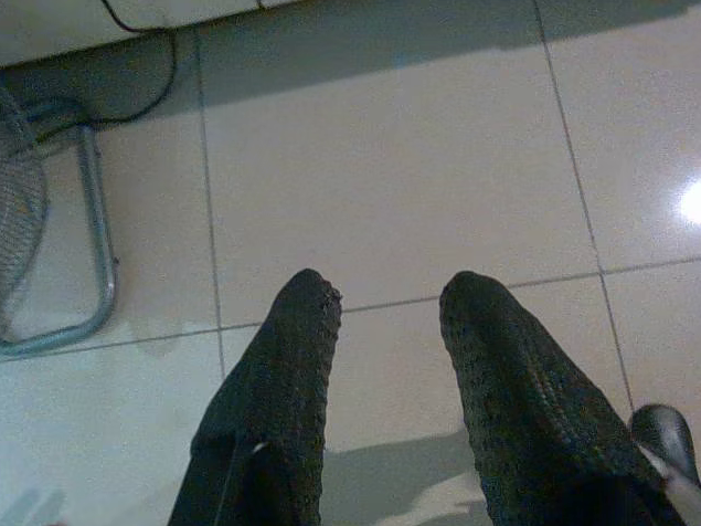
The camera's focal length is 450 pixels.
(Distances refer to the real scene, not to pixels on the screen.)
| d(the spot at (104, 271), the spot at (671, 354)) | 33.0 inches |
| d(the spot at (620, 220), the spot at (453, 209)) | 9.3 inches |
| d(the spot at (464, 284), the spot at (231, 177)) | 27.0 inches |
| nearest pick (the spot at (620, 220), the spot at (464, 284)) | the spot at (464, 284) |
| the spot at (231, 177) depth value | 28.7 inches |
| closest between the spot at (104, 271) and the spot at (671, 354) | the spot at (671, 354) |
